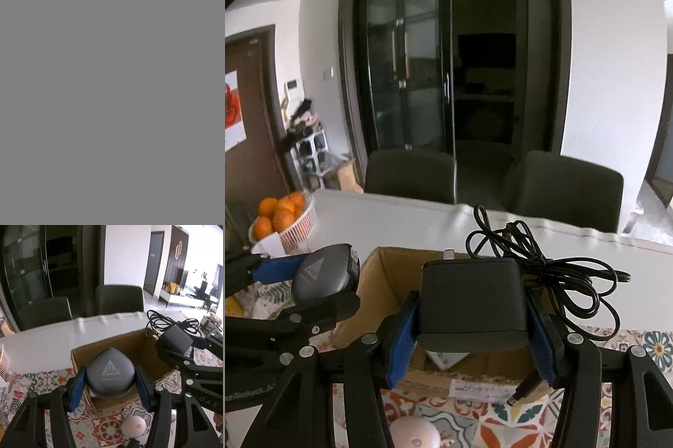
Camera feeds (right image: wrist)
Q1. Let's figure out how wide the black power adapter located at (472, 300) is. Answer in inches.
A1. roughly 2.0 in

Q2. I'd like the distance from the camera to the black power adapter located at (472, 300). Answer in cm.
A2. roughly 10.3 cm

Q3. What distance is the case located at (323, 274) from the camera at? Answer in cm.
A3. roughly 12.1 cm

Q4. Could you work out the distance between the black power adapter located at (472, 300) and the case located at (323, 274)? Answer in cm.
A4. roughly 9.9 cm

